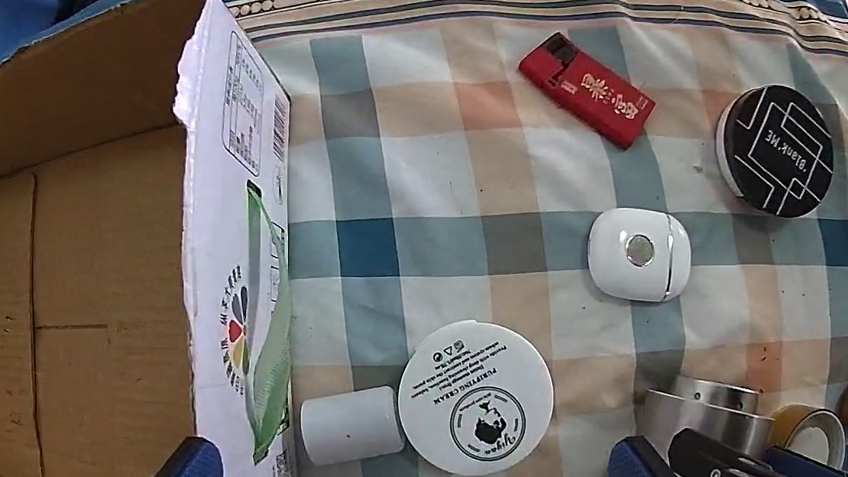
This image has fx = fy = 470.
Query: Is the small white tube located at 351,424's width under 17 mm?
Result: no
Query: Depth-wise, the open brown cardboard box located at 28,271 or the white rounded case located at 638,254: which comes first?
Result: the white rounded case
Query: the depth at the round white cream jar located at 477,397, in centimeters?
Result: about 19.2 cm
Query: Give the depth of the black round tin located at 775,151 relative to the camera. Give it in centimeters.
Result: about 18.5 cm
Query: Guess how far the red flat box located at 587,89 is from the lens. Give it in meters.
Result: about 0.215 m
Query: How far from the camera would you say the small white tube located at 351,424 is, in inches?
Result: about 8.0 in
